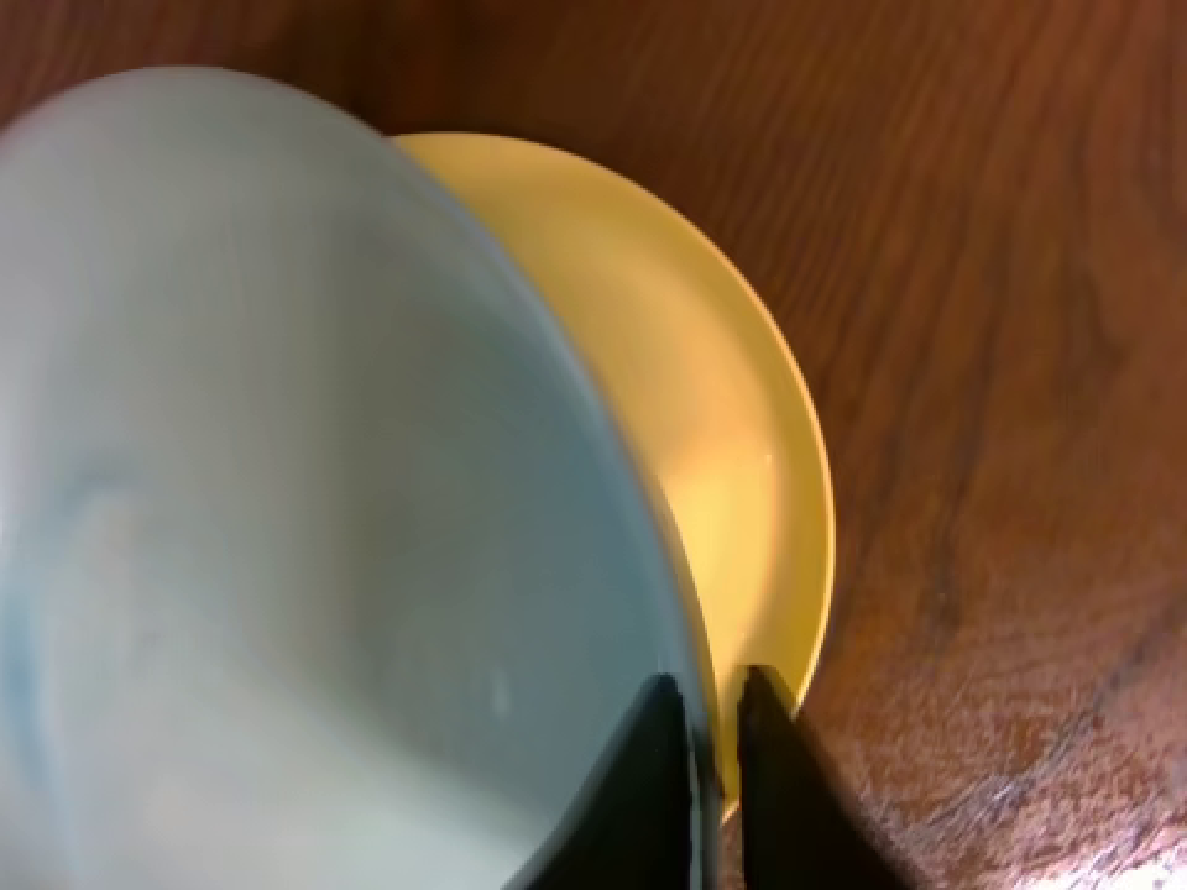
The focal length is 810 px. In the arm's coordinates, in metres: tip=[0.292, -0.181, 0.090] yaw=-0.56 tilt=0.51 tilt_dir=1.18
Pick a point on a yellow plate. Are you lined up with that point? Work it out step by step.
Yellow plate: at (656, 305)
Spot straight below the gripper: (730, 619)
Gap right in the image: about -0.018 m
Gap up in the image: about 0.074 m
Image right, in the arm's axes = (cos(yaw), sin(yaw)) = (cos(-0.56), sin(-0.56)) = (0.847, -0.531)
Image up, in the arm's axes = (-sin(yaw), cos(yaw)) = (0.531, 0.847)
Move = gap right * image right + gap up * image up = -0.018 * (0.847, -0.531) + 0.074 * (0.531, 0.847) = (0.024, 0.072) m
New position = tip + move = (0.292, -0.181) + (0.024, 0.072) = (0.316, -0.109) m
Length of the move = sqrt(0.024^2 + 0.072^2) = 0.076 m
Lined up (within 0.02 m)? 0.076 >= 0.02, so no
